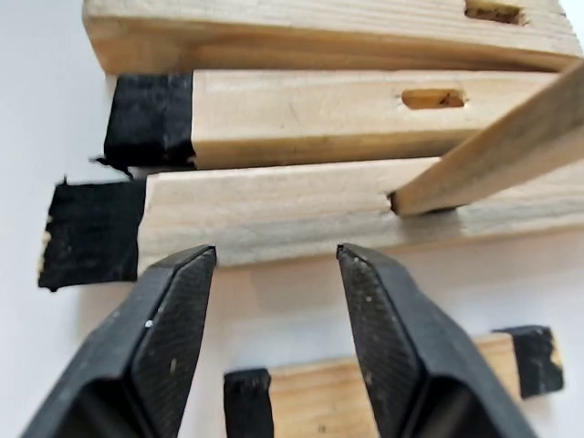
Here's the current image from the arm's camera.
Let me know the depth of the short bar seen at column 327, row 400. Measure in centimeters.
About 9.7 cm

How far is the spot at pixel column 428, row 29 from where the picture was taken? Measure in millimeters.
About 125 mm

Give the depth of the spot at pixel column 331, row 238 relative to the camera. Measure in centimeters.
About 10.5 cm

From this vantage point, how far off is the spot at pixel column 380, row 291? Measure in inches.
About 2.6 in

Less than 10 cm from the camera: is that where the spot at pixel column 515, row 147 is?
Yes

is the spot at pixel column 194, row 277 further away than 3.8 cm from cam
Yes

